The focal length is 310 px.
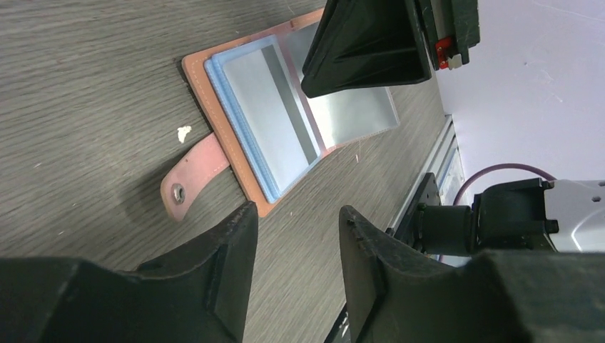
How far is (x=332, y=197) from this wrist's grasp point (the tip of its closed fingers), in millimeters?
121

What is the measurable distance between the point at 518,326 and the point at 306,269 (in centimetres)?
21.0

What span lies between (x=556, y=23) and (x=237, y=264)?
1.976 feet

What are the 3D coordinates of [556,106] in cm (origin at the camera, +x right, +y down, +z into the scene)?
(43.0, -11.4, 51.5)

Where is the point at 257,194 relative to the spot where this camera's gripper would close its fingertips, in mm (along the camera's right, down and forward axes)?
(-26, -5, 45)

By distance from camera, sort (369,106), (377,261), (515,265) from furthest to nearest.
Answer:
(369,106)
(377,261)
(515,265)

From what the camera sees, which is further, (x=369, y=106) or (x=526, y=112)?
(x=526, y=112)

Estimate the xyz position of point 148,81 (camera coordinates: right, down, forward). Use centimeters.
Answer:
(-7.5, -4.5, 14.9)

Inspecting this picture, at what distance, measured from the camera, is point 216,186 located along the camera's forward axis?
0.578ft

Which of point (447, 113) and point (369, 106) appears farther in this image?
point (447, 113)

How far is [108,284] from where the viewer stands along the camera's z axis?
0.132 feet

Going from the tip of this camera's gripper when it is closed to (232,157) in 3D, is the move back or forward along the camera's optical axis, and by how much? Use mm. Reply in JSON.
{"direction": "forward", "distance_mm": 31}

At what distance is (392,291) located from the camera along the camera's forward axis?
62 millimetres

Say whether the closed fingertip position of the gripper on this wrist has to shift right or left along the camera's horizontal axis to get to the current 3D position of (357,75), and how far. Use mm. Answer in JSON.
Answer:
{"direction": "right", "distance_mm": 36}

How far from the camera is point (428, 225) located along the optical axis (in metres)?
0.38

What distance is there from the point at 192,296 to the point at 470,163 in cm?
69.0

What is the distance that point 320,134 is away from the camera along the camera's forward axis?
24.0 cm

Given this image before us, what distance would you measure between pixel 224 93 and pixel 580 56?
0.57m

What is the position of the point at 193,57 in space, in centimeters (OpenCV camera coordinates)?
(-5.8, -6.2, 16.3)

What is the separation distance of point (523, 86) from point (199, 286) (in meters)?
0.63

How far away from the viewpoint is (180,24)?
0.17 m

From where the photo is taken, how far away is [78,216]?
124mm

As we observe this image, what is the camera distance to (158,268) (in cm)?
7.0

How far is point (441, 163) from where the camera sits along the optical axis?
53.7 centimetres

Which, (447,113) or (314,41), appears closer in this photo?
(314,41)

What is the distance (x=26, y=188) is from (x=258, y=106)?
0.387ft

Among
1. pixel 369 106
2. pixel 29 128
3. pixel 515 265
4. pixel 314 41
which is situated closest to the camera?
pixel 515 265
